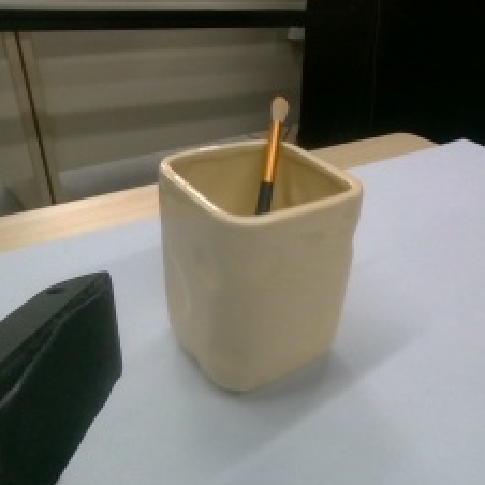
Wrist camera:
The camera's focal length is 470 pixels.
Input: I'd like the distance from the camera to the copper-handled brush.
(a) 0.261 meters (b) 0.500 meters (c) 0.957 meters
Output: a
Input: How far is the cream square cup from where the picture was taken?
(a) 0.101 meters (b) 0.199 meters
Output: b
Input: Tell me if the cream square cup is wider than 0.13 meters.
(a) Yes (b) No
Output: b
